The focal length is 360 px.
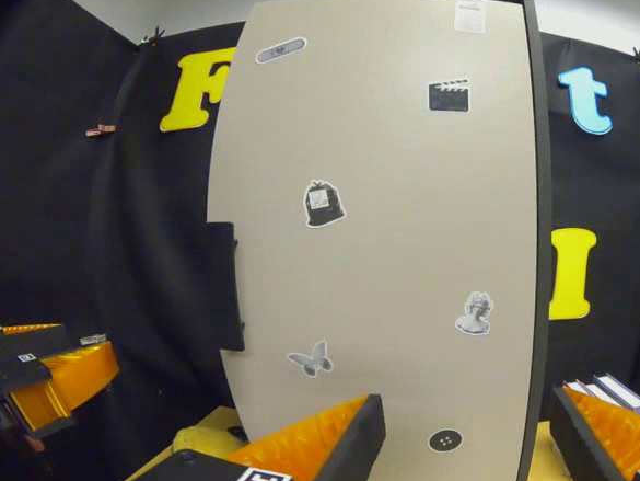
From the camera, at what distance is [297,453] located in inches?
3.81

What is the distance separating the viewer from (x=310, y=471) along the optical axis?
0.09 meters

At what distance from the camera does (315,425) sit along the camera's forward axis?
0.12 m

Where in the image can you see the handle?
[225, 286]

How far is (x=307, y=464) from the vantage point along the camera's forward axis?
0.296 ft

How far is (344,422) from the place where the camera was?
4.82 inches

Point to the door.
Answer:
(391, 251)

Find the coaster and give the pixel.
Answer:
(202,439)

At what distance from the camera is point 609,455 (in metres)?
0.06

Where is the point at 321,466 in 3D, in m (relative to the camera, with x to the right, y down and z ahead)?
(-0.008, 0.077, 0.089)

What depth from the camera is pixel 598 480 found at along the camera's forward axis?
0.05 m

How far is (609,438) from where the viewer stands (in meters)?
0.07
